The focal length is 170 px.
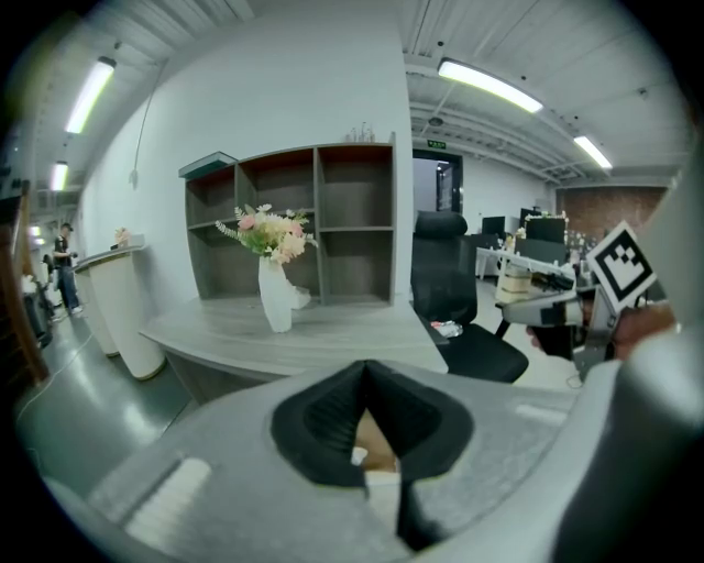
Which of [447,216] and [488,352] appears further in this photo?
[447,216]

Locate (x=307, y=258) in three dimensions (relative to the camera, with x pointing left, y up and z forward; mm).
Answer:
(209, 84, 667)

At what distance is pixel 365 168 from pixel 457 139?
3196 millimetres

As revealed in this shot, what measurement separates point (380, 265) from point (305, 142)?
0.58 meters

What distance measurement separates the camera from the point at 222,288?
0.70m

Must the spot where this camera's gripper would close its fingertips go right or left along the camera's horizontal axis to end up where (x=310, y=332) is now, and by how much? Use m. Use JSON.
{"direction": "left", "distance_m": 0.136}

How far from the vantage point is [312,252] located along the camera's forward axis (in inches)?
25.97

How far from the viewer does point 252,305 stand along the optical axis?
585mm

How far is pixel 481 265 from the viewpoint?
3017mm

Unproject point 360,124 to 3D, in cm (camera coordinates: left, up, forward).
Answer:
(-0.8, 55.9, 47.1)

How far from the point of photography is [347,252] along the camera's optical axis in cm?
65.4

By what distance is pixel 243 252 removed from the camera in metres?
0.66

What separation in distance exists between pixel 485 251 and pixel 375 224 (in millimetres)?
2674

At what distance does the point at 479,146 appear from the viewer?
2185 mm

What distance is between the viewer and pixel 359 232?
0.63 meters

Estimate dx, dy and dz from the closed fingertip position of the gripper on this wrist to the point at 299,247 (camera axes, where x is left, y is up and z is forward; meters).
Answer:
(0.137, 0.123, 0.244)

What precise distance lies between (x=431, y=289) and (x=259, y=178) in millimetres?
1009

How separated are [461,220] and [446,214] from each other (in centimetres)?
10.1

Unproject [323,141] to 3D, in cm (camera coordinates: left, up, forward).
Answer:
(13.1, 53.2, 52.3)

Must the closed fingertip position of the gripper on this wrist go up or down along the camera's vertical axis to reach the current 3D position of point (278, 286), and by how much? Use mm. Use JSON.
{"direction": "up", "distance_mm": 35}

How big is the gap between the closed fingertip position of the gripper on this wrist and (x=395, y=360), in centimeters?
25.4

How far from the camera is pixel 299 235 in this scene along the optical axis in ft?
1.28

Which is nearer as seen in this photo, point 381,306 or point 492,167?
point 381,306

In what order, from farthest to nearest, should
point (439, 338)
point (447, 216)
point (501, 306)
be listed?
point (447, 216) → point (501, 306) → point (439, 338)

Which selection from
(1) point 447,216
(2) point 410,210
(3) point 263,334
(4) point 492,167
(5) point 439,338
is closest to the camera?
(3) point 263,334

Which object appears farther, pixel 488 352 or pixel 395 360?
pixel 488 352

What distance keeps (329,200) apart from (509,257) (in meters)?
2.50
